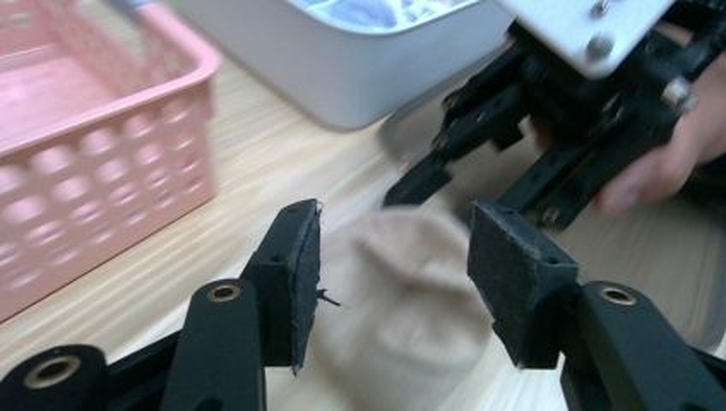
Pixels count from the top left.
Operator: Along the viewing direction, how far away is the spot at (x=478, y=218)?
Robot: I'd estimate 0.097 meters.
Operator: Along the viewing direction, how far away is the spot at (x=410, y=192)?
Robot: I'd estimate 0.199 meters.
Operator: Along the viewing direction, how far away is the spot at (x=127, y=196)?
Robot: I'd estimate 0.159 meters.
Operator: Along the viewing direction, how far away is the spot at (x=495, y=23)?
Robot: I'd estimate 0.316 meters.
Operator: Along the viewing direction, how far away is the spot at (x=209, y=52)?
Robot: I'd estimate 0.155 meters.
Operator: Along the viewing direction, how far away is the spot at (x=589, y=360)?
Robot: I'd estimate 0.064 meters.
